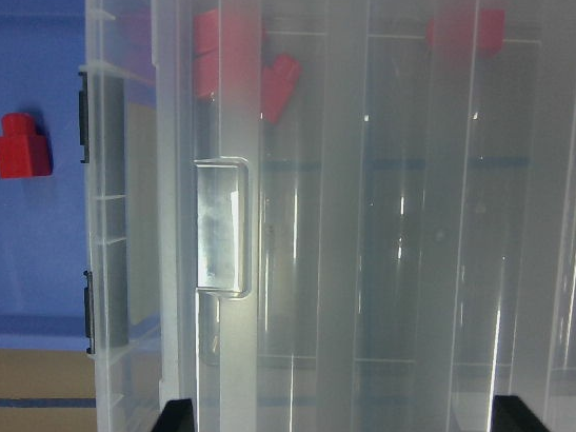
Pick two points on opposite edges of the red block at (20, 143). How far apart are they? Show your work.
Actual size ~ 5.8 cm
Edge pixels: (16, 112), (25, 176)
Size in the image = sqrt((25 - 16)**2 + (176 - 112)**2) = 65 px
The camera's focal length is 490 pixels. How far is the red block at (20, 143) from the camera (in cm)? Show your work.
Distance = focal length * actual size / size in the image = 490 * 5.8 / 65 = 43.7 cm
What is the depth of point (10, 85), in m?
0.450
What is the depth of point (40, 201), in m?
0.466
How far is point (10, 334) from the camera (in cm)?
46.3
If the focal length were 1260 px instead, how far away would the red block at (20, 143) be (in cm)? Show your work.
Distance = focal length * actual size / size in the image = 1260 * 5.8 / 65 = 112.4 cm
